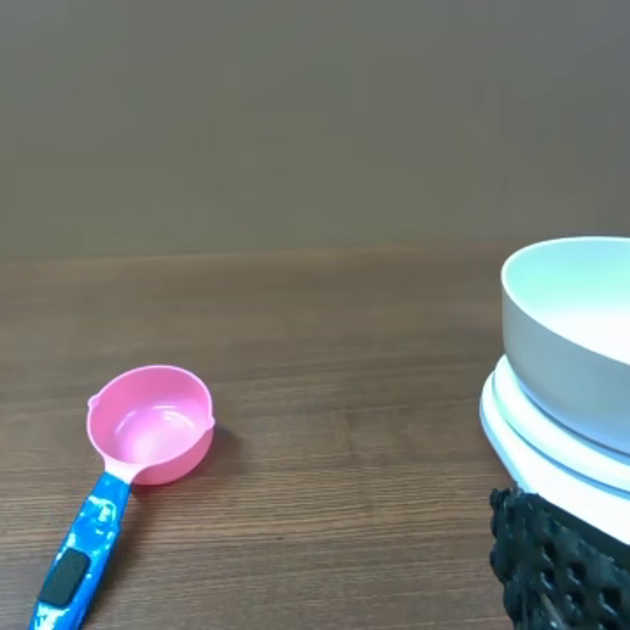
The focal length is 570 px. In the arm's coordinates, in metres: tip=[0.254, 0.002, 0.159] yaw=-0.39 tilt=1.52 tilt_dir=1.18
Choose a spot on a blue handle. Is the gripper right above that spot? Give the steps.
Blue handle: at (77, 566)
Going straight down, the gripper lands: below the picture
Offset right in the picture ≈ -0.082 m
Offset up in the picture ≈ 0.108 m
Picture right, in the arm's axes = (cos(yaw), sin(yaw)) = (cos(-0.39), sin(-0.39)) = (0.925, -0.380)
Picture up, in the arm's axes = (-sin(yaw), cos(yaw)) = (0.380, 0.925)
Move = offset right × picture right + offset up × picture up = -0.082 × (0.925, -0.380) + 0.108 × (0.380, 0.925) = (-0.035, 0.131) m
Target = tip + move = (0.254, 0.002) + (-0.035, 0.131) = (0.219, 0.133) m
Distance to move = √((-0.035)² + 0.131²) = 0.136 m
Lined up (within 0.02 m)? 0.136 ≥ 0.02, so no
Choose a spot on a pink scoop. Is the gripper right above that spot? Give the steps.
Pink scoop: at (153, 420)
Going straight down, the gripper lands: below the picture
Offset right in the picture ≈ -0.060 m
Offset up in the picture ≈ 0.215 m
Picture right, in the arm's axes = (cos(yaw), sin(yaw)) = (cos(-0.39), sin(-0.39)) = (0.925, -0.380)
Picture up, in the arm's axes = (-sin(yaw), cos(yaw)) = (0.380, 0.925)
Move = offset right × picture right + offset up × picture up = -0.060 × (0.925, -0.380) + 0.215 × (0.380, 0.925) = (0.026, 0.222) m
Target = tip + move = (0.254, 0.002) + (0.026, 0.222) = (0.280, 0.224) m
Distance to move = √(0.026² + 0.222²) = 0.224 m
Lined up (within 0.02 m)? 0.224 ≥ 0.02, so no
